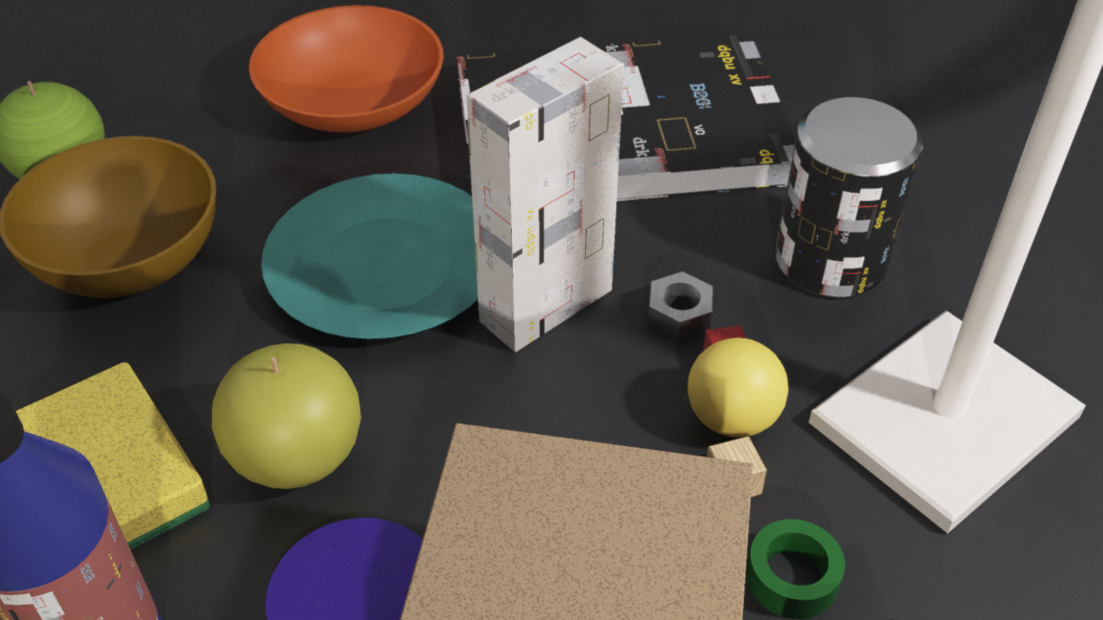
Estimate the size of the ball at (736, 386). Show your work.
Actual span ≈ 5.5 cm
Edge pixels: (702, 352), (772, 422)
Apparent span = √((772 − 702)² + (422 − 352)²) = 99 px
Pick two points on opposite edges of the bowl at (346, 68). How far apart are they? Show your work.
Actual span ≈ 14.2 cm
Edge pixels: (251, 77), (442, 60)
Apparent span = √((442 − 251)² + (77 − 60)²) = 192 px
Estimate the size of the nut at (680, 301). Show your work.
Actual span ≈ 4.8 cm
Edge pixels: (677, 344), (683, 272)
Apparent span = √((683 − 677)² + (344 − 272)²) = 72 px
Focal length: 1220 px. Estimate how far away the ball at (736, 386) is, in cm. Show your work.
Distance = focal length × actual span / apparent span = 1220 × 5.5 / 99 = 67.8 cm
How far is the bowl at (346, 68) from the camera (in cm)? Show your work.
Distance = focal length × actual span / apparent span = 1220 × 14.2 / 192 = 90.2 cm
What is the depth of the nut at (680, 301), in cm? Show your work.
Distance = focal length × actual span / apparent span = 1220 × 4.8 / 72 = 81.3 cm
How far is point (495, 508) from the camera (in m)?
0.56
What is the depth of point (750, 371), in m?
0.67
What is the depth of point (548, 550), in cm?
54.2
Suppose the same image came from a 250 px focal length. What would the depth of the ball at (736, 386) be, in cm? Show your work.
Distance = focal length × actual span / apparent span = 250 × 5.5 / 99 = 13.9 cm
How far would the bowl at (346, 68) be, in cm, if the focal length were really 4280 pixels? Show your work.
Distance = focal length × actual span / apparent span = 4280 × 14.2 / 192 = 316.5 cm
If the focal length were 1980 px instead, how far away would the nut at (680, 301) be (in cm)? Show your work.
Distance = focal length × actual span / apparent span = 1980 × 4.8 / 72 = 132.0 cm
